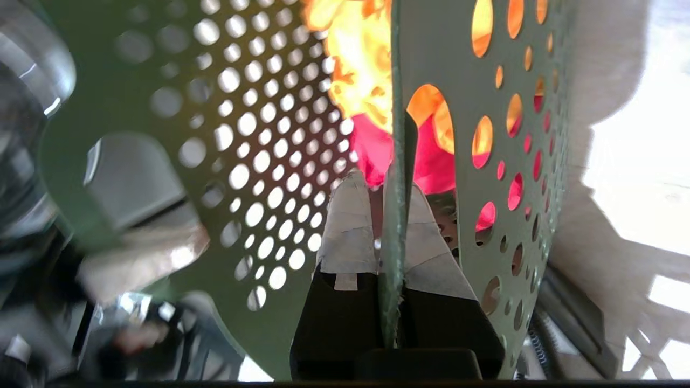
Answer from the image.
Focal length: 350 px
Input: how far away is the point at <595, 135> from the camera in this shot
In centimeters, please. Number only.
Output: 49.6
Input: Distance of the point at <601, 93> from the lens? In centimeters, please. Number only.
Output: 46.8
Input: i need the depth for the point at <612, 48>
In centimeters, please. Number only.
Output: 43.7
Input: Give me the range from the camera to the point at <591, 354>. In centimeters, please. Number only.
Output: 42.9
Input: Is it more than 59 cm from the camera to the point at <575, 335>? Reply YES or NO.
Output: NO
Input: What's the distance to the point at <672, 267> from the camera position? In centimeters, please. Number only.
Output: 52.7
